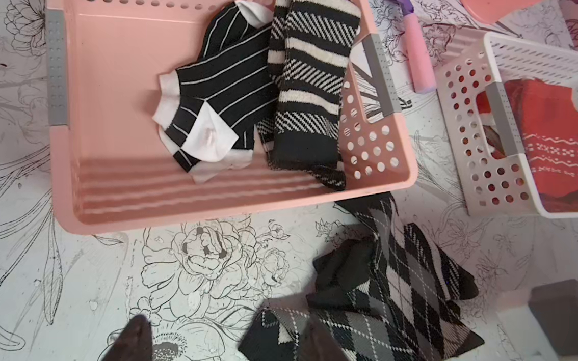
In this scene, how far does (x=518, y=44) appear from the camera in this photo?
47.9cm

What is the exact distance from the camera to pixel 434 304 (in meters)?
0.380

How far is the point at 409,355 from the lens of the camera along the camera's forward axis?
1.083ft

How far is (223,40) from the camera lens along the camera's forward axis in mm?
339

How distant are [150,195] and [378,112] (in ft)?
0.822

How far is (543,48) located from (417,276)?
1.143ft

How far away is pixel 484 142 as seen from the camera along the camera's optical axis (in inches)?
17.93

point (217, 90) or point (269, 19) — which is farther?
point (269, 19)

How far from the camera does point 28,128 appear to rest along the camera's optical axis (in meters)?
0.246

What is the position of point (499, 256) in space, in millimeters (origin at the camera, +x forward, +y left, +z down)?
(497, -256, 84)

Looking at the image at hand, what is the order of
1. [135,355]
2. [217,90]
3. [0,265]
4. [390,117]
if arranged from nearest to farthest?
1. [135,355]
2. [0,265]
3. [217,90]
4. [390,117]

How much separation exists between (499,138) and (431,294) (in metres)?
0.189

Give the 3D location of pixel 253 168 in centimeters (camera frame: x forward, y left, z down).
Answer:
(34.0, 3.8, -1.2)

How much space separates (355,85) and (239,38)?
13.0 centimetres

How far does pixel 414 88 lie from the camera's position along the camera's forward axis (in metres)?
0.492

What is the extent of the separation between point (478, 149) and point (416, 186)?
8.9 cm

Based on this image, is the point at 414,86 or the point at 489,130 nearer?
the point at 489,130

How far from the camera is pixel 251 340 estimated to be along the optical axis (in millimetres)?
306

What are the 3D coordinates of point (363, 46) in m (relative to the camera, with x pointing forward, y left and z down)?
(0.365, -0.074, -0.133)

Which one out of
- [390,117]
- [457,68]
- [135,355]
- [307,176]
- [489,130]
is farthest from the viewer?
[457,68]

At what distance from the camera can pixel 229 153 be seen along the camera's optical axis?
12.52 inches

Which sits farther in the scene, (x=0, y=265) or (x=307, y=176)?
(x=307, y=176)

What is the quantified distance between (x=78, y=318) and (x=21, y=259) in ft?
0.196
